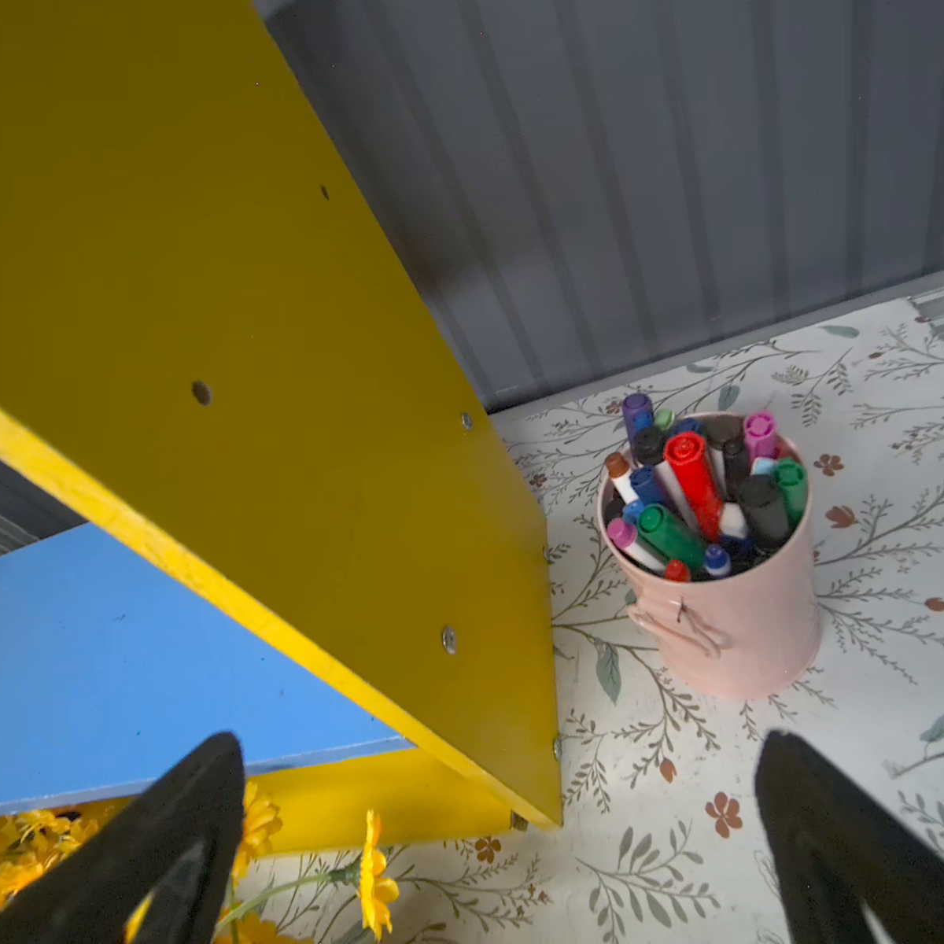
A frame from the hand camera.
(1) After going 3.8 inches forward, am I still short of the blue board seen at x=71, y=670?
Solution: yes
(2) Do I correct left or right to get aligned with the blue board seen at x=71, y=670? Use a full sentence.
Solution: For alignment with the blue board seen at x=71, y=670, the direction of travel is left.
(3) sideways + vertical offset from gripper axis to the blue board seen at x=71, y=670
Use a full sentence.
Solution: To center the blue board seen at x=71, y=670 on the tool axis, the gripper moves 10.3 inches left and 6.1 inches down.
